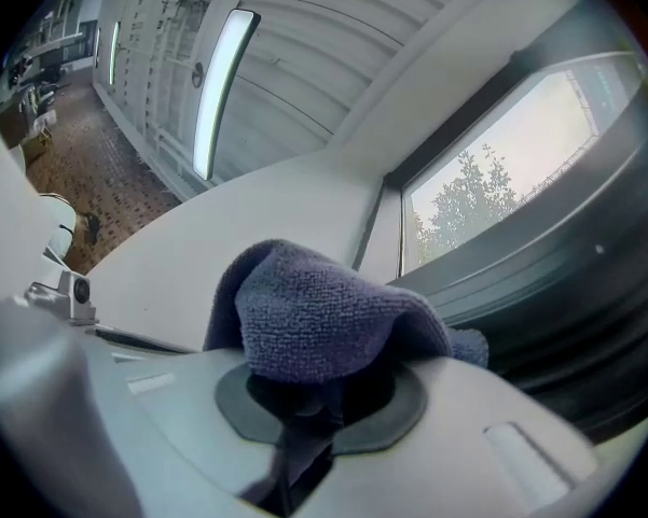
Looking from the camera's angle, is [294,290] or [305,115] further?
[305,115]

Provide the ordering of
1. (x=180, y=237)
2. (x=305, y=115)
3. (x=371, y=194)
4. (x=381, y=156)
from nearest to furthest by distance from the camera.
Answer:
(x=180, y=237) < (x=371, y=194) < (x=381, y=156) < (x=305, y=115)

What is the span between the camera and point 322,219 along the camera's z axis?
33.7 centimetres

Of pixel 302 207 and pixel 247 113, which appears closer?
pixel 302 207

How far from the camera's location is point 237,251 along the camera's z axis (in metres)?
0.205

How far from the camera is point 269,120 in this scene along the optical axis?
3.200 ft

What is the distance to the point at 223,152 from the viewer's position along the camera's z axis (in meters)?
1.292

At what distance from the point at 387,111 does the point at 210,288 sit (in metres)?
0.911

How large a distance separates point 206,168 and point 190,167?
22.46 inches

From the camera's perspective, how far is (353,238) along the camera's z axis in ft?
1.183

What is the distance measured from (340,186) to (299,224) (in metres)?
0.243

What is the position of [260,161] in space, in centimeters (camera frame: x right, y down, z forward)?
(-55.7, -85.3, 124.1)

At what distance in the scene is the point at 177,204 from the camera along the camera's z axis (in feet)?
4.872

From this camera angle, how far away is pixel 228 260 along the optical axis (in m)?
0.193

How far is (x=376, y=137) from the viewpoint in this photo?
2.148ft

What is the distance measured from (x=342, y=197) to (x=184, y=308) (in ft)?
1.367

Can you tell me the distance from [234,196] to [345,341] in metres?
0.273

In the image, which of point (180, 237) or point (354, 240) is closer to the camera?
point (180, 237)

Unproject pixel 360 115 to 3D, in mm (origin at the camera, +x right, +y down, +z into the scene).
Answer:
(186, -733, 659)

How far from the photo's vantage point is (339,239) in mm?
334

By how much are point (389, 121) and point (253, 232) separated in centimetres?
80.2

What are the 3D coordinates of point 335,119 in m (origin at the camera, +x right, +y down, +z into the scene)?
(0.075, -0.903, 0.853)

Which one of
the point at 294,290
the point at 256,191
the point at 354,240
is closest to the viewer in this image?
the point at 294,290
